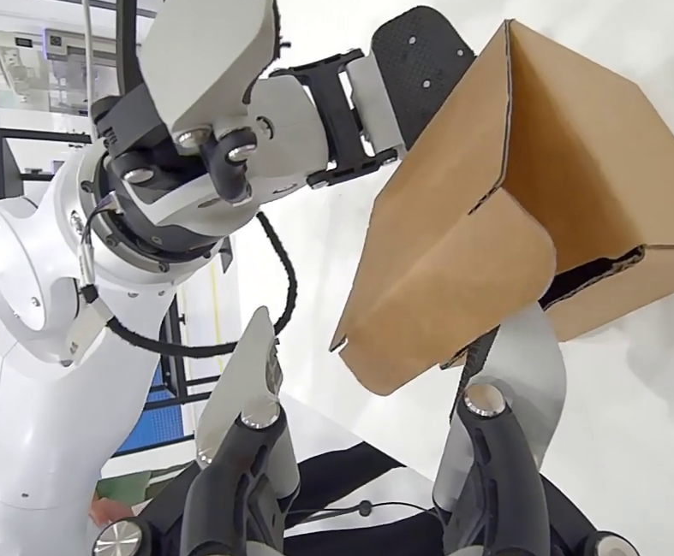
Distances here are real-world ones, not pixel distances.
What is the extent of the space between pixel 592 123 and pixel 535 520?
99 millimetres

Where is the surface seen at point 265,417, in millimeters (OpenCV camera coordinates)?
(-16, 30, 89)

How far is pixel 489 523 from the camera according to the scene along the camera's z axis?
62 millimetres

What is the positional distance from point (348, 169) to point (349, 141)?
0.01m

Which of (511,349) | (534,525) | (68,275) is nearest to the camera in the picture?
(534,525)

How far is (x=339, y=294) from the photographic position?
15.18 inches

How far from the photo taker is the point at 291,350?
1.587 feet

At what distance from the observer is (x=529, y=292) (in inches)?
3.52

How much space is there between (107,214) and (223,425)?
0.13 m

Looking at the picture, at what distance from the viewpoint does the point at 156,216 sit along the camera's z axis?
0.15 meters

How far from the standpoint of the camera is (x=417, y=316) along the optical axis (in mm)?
114

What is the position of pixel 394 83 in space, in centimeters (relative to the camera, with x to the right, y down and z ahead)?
(2.2, -8.0, 17.0)

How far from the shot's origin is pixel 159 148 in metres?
0.13

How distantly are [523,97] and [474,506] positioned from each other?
0.344ft

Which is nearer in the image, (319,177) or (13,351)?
(319,177)

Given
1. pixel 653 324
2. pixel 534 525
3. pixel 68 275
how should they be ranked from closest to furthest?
1. pixel 534 525
2. pixel 653 324
3. pixel 68 275

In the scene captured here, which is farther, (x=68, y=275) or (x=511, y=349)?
(x=68, y=275)

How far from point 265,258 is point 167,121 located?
0.44 m

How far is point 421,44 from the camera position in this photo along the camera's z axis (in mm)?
166

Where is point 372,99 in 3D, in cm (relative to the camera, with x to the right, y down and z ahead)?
(1.4, -7.4, 17.3)

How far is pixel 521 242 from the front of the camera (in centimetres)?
8.6

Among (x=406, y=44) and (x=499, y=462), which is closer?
(x=499, y=462)

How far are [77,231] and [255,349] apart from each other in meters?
0.13
